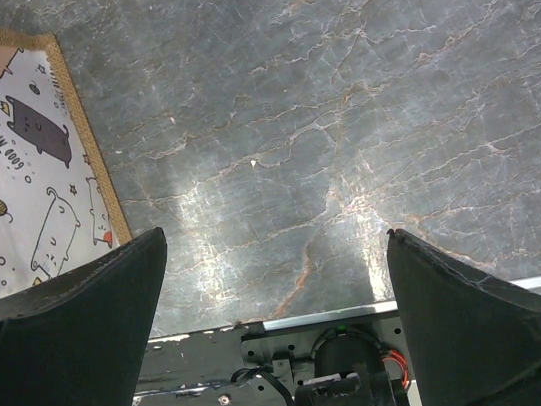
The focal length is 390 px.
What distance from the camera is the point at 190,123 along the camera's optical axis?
1.117 feet

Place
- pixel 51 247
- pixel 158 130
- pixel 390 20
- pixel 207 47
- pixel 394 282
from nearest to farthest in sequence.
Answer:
pixel 394 282 → pixel 51 247 → pixel 390 20 → pixel 207 47 → pixel 158 130

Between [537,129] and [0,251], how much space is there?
39.4cm

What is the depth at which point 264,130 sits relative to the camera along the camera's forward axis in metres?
0.34

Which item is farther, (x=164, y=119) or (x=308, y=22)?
(x=164, y=119)

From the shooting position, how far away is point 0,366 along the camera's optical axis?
6.6 cm

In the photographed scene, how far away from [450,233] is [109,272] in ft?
1.01

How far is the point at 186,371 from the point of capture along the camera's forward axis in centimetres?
40.3

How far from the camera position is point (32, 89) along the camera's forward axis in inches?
12.02

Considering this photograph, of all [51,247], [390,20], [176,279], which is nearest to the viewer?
[51,247]

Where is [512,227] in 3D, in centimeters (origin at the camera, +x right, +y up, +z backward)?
(20.9, -2.1, -33.0)

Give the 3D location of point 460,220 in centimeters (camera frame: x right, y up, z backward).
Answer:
(16.5, -1.5, -33.4)

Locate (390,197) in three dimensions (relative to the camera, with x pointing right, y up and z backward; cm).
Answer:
(10.4, 0.5, -33.6)

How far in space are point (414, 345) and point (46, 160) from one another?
281 millimetres

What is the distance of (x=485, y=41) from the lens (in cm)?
29.7

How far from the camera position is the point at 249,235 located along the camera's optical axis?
36.0 cm

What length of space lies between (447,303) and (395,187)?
0.25 metres

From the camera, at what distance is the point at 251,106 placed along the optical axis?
33.1 cm

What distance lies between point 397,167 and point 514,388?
0.28 m

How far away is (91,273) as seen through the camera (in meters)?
0.10

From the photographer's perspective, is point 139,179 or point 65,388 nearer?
point 65,388

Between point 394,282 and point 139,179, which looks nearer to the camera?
point 394,282

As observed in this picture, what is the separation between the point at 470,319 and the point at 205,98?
0.29m
